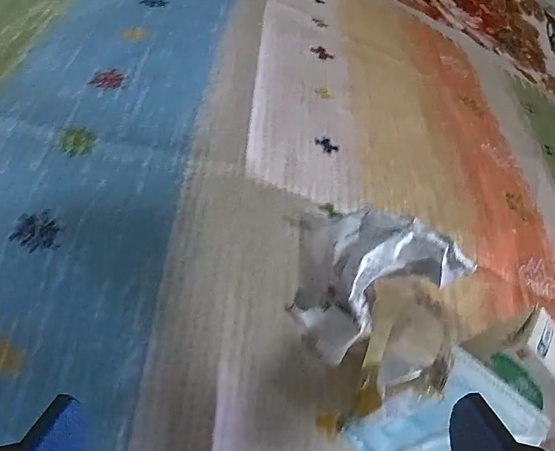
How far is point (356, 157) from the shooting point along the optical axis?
305mm

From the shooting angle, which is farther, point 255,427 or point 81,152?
point 81,152

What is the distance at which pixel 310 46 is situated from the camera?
37.5 centimetres

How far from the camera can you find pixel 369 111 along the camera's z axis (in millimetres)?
350

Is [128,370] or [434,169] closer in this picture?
[128,370]

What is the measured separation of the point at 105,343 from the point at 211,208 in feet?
0.292

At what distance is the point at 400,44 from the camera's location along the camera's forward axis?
471 mm

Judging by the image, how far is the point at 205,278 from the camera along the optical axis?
0.206 m

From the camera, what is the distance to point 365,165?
0.304 m

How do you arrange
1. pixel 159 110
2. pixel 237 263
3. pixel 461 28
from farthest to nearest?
1. pixel 461 28
2. pixel 159 110
3. pixel 237 263

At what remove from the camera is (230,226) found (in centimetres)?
22.8

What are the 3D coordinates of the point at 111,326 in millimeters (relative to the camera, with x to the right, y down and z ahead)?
(-67, 40, 175)

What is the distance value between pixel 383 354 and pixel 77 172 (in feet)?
0.542

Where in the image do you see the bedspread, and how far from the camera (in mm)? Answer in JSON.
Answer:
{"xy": [35, 198], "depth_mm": 194}

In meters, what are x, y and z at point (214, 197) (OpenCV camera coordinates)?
(-0.032, -0.014, 0.235)

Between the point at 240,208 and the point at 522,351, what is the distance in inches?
6.04

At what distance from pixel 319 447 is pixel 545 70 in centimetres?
82.0

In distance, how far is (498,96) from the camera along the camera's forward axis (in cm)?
53.0

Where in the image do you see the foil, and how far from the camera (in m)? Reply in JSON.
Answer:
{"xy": [367, 267], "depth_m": 0.180}
